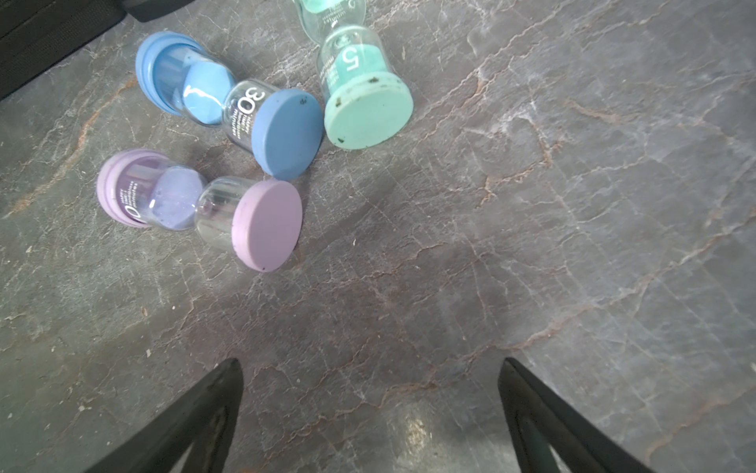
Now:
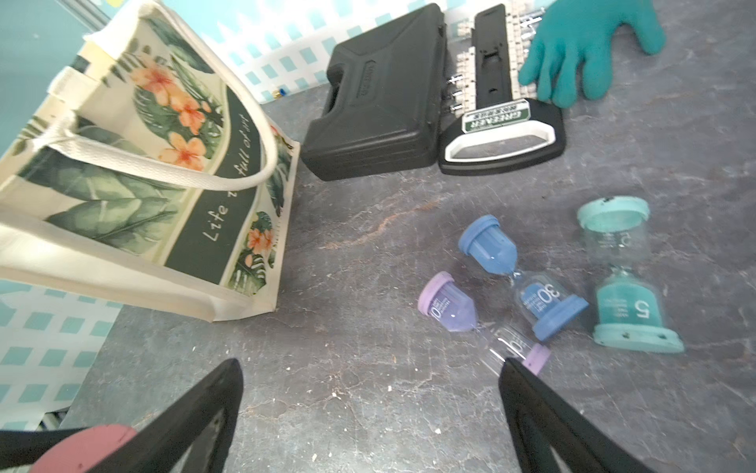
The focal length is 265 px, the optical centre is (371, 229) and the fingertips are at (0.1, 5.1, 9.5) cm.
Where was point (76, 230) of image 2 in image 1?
out of view
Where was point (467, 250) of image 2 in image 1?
[168, 105]
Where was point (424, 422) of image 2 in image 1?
[198, 367]
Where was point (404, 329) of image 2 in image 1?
[146, 265]
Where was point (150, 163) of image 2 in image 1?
out of view
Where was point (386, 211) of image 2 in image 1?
[83, 114]
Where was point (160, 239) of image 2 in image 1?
out of view
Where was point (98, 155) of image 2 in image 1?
out of view
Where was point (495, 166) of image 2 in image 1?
out of view
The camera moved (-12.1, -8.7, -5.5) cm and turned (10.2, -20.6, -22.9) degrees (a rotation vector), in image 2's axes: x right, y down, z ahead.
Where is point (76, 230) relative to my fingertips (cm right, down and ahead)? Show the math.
Same point in image 1: out of view, so can't triangulate
Estimated depth ≈ 20.8 cm
Right of the camera = (x - centre x) × depth / focal length = (76 - 371) × 20.8 / 265 = -23.2 cm
Down from the camera = (y - centre y) × depth / focal length = (230 - 229) × 20.8 / 265 = 0.1 cm
From the fingertips = (right, down, depth) - fingertips = (-23.2, 0.1, 20.8) - (0.1, 5.1, 9.5) = (-23.3, -5.0, 11.3) cm
If I closed now, would that point be between the fingertips? no
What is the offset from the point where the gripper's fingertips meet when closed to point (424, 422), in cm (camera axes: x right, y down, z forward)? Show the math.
Same point in image 1: (198, 367)
Lens distortion: small
With the camera's turn undone = (198, 367) rotated by (-10.2, 20.6, 22.9) degrees = (260, 344)
Shift in x = 260 - 424 = -164 px
Pixels from centre = 260 - 371 = -111 px
Depth = (focal length × move right - pixels from centre × move ahead) / shift = (265 × (-12.1) - (-111) × (-5.5)) / (-164) = (-3206.5 - 610.5) / (-164) = -3817 / (-164) = 23.3 cm
Right of the camera ≈ 4.7 cm
Down from the camera ≈ 15.9 cm
From the fingertips = (right, down, depth) - fingertips = (4.7, 15.9, 23.3) - (0.1, 5.1, 9.5) = (4.6, 10.8, 13.8) cm
If I closed now, would that point be between the fingertips? no
